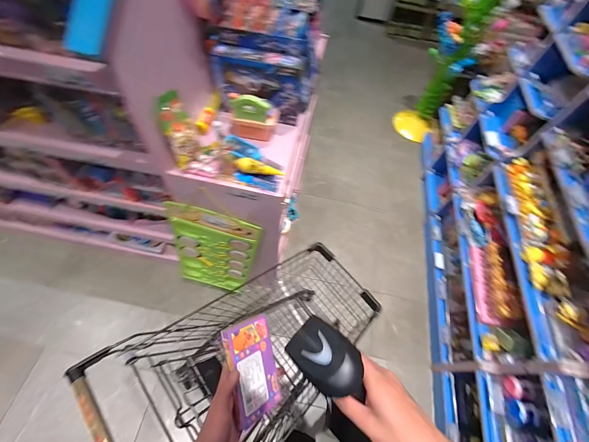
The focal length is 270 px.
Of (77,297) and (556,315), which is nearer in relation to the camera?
(556,315)

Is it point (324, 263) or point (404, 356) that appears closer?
point (324, 263)

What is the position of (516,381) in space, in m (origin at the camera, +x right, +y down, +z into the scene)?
(0.813, 0.588, 1.003)

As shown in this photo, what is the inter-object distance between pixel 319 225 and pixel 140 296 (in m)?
1.157

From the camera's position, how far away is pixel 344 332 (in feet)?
3.530

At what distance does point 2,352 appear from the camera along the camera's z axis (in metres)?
1.271

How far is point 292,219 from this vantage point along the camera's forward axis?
133.9 centimetres

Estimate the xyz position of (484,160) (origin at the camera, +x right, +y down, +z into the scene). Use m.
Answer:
(1.000, -0.316, 1.439)

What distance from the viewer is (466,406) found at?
3.868ft

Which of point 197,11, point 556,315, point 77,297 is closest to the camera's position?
point 197,11

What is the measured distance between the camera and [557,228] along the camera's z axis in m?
1.100

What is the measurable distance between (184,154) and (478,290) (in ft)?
4.374

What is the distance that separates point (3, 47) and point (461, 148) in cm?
192.6

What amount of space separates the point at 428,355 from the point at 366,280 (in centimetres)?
49.9

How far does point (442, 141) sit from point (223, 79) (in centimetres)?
151.8

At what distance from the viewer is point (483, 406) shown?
1044 mm

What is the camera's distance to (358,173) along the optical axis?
2.025m

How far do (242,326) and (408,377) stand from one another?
4.468 feet

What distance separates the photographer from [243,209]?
0.878 meters

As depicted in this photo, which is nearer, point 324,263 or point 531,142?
point 324,263

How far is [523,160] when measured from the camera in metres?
1.217

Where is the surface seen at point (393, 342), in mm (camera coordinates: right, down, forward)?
(529, 648, 1463)

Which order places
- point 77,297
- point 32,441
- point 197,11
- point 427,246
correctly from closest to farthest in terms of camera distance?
point 197,11
point 32,441
point 77,297
point 427,246
